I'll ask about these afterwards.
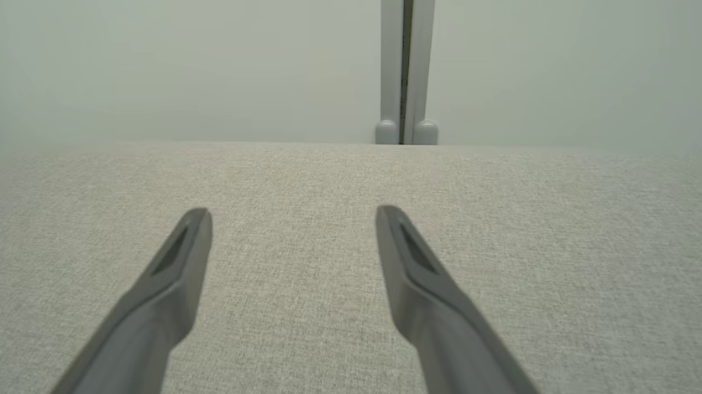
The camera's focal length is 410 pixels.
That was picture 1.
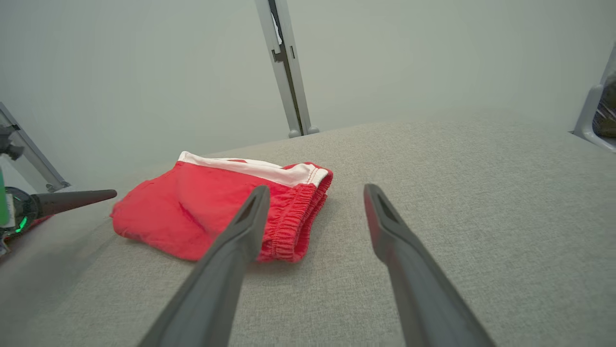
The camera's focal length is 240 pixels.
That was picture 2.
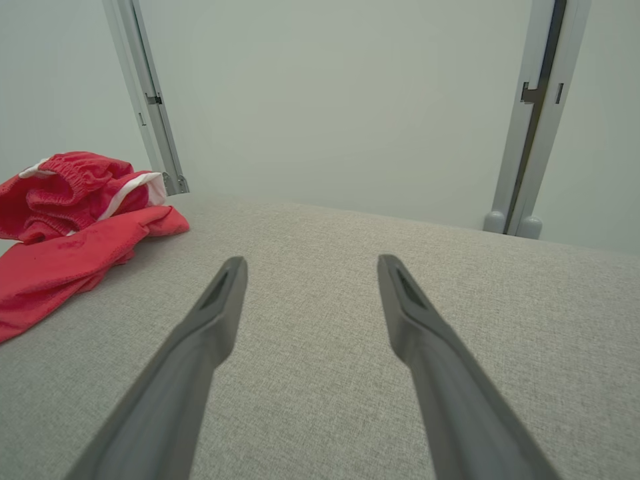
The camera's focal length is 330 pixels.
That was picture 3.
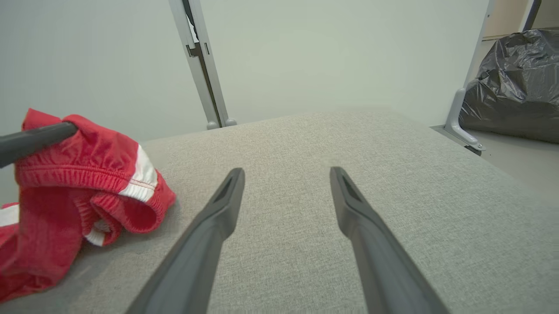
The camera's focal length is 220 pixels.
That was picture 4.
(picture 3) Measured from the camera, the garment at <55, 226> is 35.5cm away.
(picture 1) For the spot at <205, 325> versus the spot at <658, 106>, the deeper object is the spot at <658, 106>.
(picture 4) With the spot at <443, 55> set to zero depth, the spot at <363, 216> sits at -73.2cm.
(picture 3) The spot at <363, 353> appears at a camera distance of 25.2cm.
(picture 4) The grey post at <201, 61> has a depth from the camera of 70.9cm.
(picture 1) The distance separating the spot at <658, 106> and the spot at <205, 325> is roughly 76.0cm.
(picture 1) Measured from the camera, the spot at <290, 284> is 24.3cm away.
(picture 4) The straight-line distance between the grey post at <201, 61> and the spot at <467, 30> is 97.4cm.
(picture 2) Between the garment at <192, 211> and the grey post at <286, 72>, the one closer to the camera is the garment.
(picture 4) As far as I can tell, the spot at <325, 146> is 33.4cm from the camera.
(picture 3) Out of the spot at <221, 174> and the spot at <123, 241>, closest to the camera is the spot at <123, 241>.
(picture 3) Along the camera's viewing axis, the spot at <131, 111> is 88.2cm out.
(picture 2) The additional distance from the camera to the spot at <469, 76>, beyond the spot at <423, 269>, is 67.9cm.
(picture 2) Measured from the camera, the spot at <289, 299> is 19.5cm away.
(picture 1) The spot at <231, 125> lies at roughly 81.4cm from the camera.
